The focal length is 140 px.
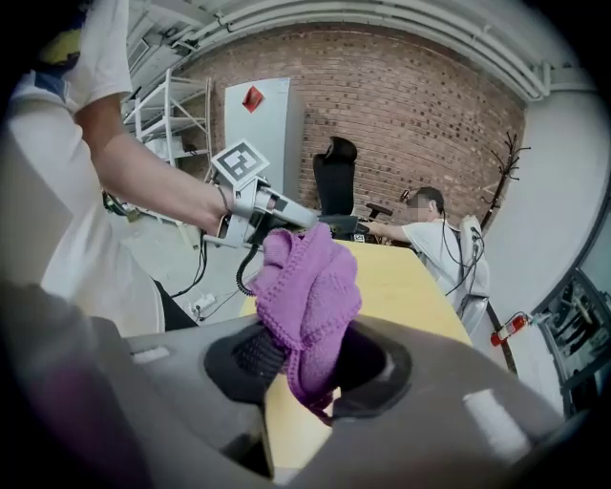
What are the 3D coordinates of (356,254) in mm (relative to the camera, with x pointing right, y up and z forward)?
(167, -50, 492)

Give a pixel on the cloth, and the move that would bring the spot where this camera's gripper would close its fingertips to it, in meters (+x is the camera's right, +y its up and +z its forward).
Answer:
[310, 286], offset (0.008, 0.025, -0.020)

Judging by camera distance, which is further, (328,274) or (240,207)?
(240,207)

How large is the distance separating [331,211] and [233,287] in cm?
101.0

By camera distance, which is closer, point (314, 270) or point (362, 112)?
point (314, 270)

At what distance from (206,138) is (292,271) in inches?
87.17

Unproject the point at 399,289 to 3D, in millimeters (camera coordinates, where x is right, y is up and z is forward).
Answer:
(268, -147, 377)

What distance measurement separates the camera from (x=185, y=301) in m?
0.89

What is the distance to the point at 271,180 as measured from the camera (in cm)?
102.0

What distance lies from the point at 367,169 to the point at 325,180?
0.67 m

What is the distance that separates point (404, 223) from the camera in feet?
4.95

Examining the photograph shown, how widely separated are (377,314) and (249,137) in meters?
1.22

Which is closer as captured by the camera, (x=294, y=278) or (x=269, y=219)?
(x=294, y=278)

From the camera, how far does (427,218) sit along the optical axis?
716 mm

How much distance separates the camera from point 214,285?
1.07 metres

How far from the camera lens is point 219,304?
95.1 centimetres

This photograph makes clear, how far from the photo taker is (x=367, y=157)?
1255mm

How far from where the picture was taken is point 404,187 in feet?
4.28
